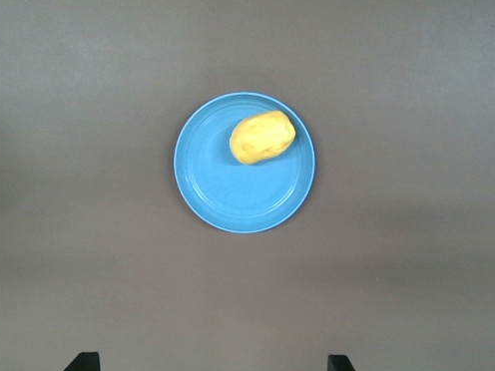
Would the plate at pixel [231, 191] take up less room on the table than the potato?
No.
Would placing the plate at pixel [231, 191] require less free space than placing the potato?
No.
